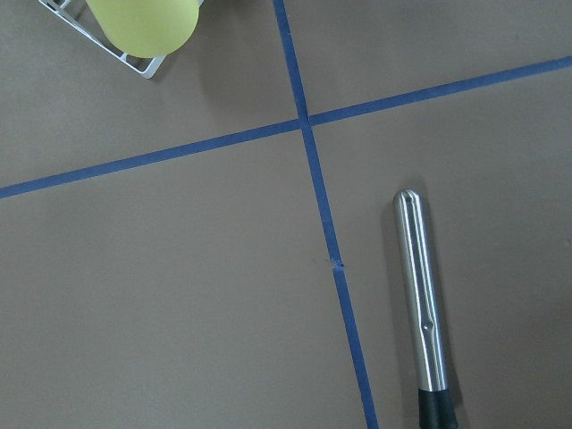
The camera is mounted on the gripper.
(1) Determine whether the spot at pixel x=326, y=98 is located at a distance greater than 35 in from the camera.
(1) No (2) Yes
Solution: (1) No
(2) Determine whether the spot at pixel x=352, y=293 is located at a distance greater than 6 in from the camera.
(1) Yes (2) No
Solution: (1) Yes
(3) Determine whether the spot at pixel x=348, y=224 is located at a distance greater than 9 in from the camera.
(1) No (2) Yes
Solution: (2) Yes
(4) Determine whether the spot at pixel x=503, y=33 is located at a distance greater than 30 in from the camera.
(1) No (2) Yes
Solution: (1) No
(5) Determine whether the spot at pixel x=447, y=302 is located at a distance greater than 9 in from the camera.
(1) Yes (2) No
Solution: (1) Yes
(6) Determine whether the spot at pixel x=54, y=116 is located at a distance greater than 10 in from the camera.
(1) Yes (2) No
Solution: (1) Yes
